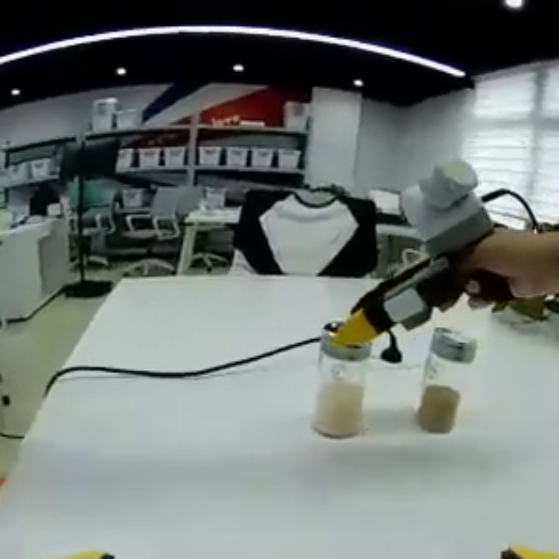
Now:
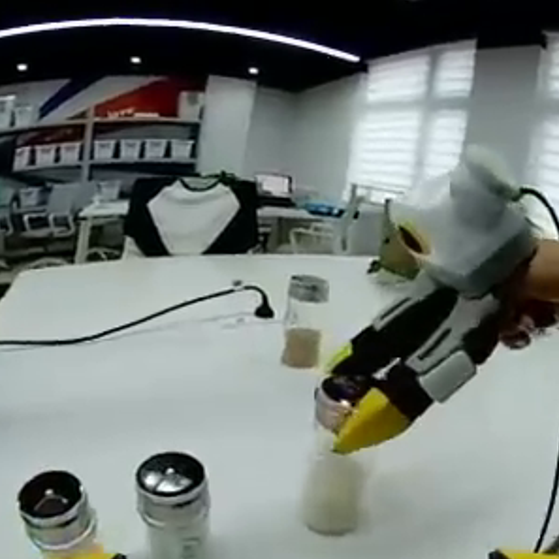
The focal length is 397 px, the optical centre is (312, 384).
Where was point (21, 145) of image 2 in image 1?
[124, 147]
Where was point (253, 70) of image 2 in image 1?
[357, 82]
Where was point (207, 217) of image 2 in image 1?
[323, 236]
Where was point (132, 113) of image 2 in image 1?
[238, 122]
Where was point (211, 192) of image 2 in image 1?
[327, 210]
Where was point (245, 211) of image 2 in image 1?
[363, 232]
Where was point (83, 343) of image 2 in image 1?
[186, 378]
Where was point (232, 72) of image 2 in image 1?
[336, 84]
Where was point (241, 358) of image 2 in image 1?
[368, 414]
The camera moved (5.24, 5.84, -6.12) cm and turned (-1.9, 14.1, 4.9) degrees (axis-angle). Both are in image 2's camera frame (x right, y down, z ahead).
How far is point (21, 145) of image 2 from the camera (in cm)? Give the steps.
Match in image 1: (124, 147)
Lens distortion: too large to triangulate
Depth ≈ 316.3 cm
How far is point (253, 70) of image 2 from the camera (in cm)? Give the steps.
Match in image 1: (357, 82)
Lens distortion: too large to triangulate
Depth ≈ 404.1 cm
